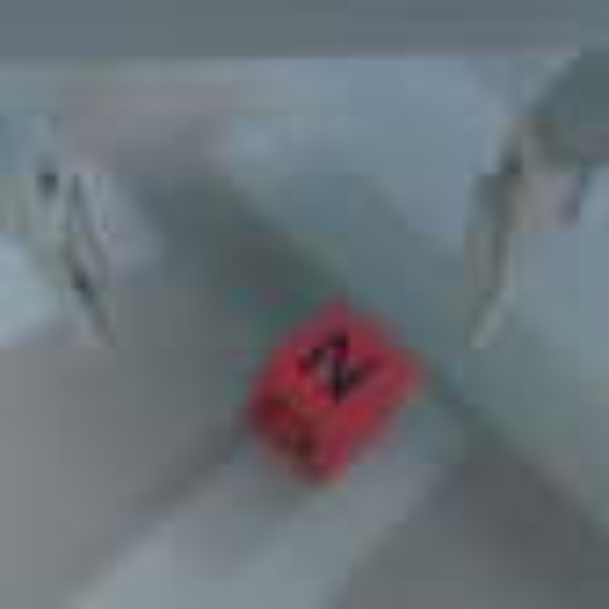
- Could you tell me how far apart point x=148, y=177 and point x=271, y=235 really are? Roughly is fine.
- 2 inches
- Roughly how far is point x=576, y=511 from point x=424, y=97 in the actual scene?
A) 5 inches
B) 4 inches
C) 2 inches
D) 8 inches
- D)
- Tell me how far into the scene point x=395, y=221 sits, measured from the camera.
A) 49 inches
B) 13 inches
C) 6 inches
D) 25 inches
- B)
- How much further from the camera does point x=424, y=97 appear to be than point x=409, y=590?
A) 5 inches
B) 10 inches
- A)
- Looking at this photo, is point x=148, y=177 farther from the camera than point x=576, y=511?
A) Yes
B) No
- A)
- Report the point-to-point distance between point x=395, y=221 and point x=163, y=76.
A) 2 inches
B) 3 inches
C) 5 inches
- C)
